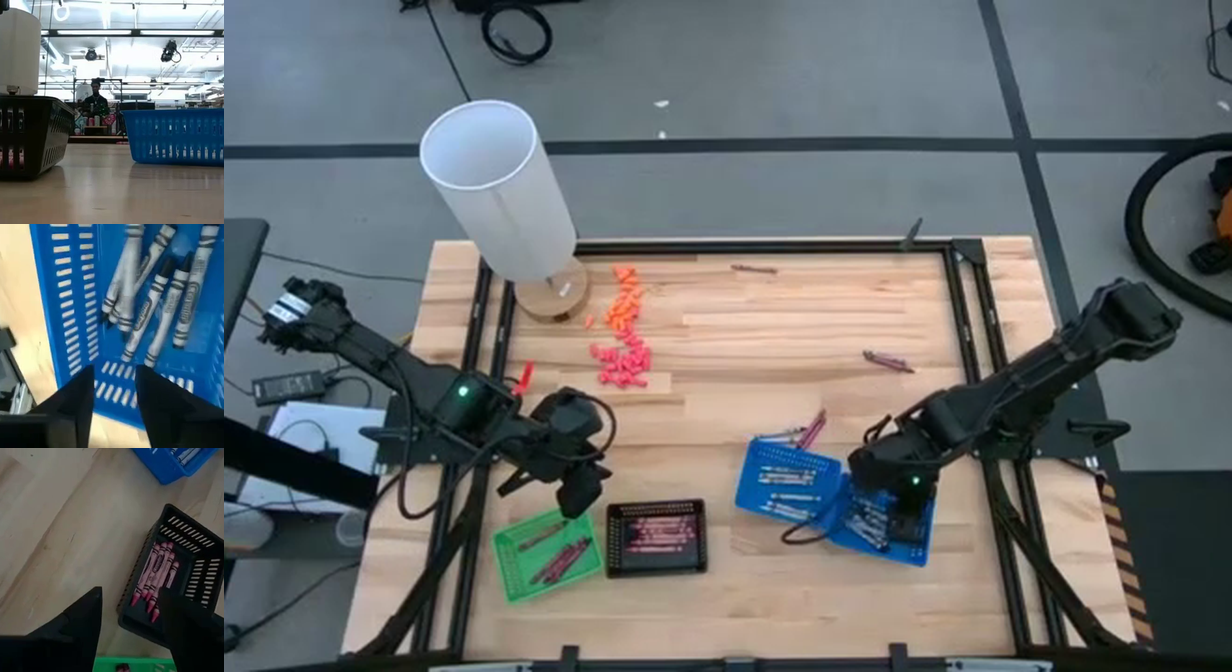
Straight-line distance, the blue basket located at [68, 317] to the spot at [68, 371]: 4.2 cm.
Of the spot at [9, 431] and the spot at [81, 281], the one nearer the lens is the spot at [9, 431].
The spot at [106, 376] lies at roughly 17.0 cm from the camera.
